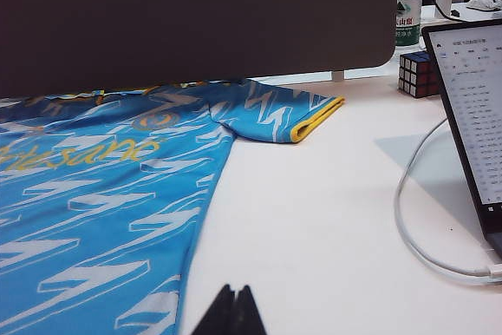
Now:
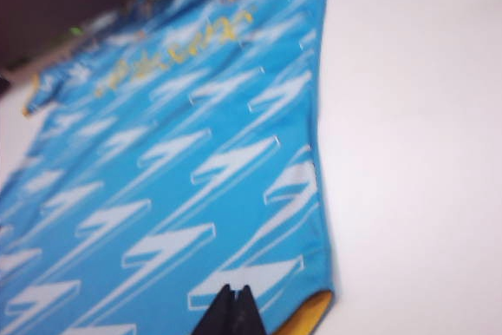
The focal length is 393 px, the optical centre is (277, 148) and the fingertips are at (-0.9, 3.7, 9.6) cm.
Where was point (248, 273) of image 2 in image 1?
out of view
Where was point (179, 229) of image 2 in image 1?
out of view
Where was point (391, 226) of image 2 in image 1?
out of view
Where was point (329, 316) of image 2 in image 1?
out of view
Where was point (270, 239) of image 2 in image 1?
out of view
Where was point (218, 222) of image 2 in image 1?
out of view
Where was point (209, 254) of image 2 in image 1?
out of view
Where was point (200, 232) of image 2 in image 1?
out of view
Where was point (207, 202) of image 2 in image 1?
[48, 316]
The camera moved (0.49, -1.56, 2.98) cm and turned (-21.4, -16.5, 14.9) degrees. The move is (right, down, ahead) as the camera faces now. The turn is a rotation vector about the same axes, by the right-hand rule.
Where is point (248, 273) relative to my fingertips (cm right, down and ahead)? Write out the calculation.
Same point in image 1: out of view, so can't triangulate
Depth ~ 27.1 cm
Right of the camera = (x - centre x) * depth / focal length = (248 - 277) * 27.1 / 393 = -2.0 cm
Down from the camera = (y - centre y) * depth / focal length = (273 - 148) * 27.1 / 393 = 8.6 cm
From the fingertips = (right, down, depth) - fingertips = (-2.0, 8.6, 27.1) - (-0.9, 3.7, 9.6) = (-1.1, 4.9, 17.5) cm
Would the fingertips close on that exact spot? no
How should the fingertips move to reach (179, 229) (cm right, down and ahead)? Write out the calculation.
Same point in image 1: out of view, so can't triangulate
Depth ~ 33.1 cm
Right of the camera = (x - centre x) * depth / focal length = (179 - 277) * 33.1 / 393 = -8.3 cm
Down from the camera = (y - centre y) * depth / focal length = (229 - 148) * 33.1 / 393 = 6.8 cm
From the fingertips = (right, down, depth) - fingertips = (-8.3, 6.8, 33.1) - (-0.9, 3.7, 9.6) = (-7.4, 3.1, 23.5) cm
Would the fingertips close on that exact spot? no
